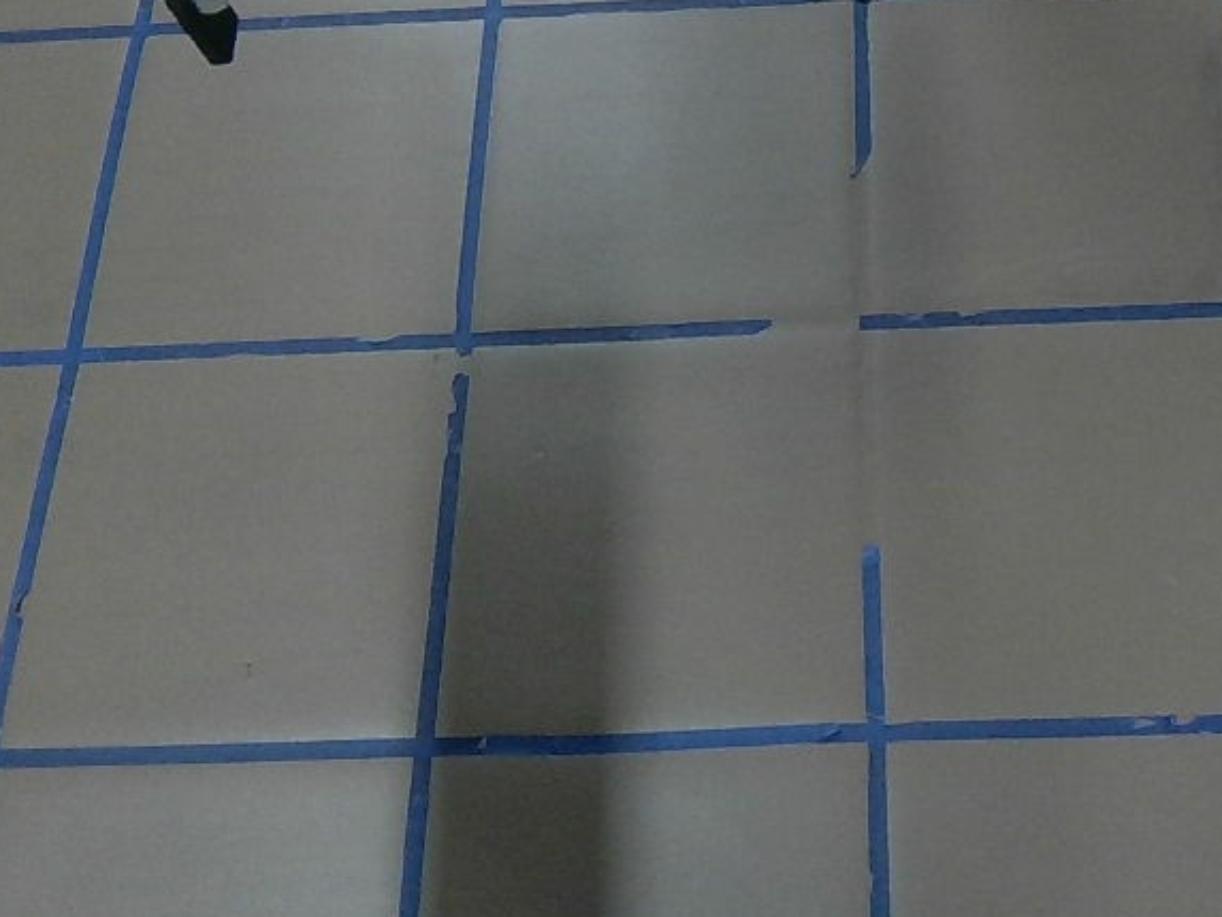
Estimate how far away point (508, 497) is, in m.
0.85
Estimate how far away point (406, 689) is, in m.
0.81
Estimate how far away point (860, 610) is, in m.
0.81
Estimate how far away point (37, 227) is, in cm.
94.4
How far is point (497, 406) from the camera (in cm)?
87.4
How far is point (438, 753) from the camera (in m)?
0.80
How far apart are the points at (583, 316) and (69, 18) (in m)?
0.44
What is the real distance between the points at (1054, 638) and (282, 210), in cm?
54.2
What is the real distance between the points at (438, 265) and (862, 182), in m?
0.27
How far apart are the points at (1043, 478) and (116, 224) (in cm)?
60.1
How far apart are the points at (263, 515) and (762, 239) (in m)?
0.33
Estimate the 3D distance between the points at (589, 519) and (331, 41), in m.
0.39
